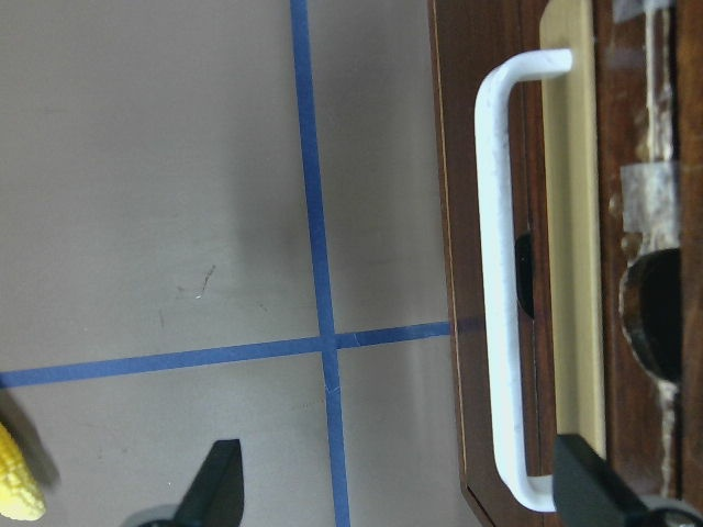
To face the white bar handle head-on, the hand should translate 5.3 cm to the right and 2.9 cm down.
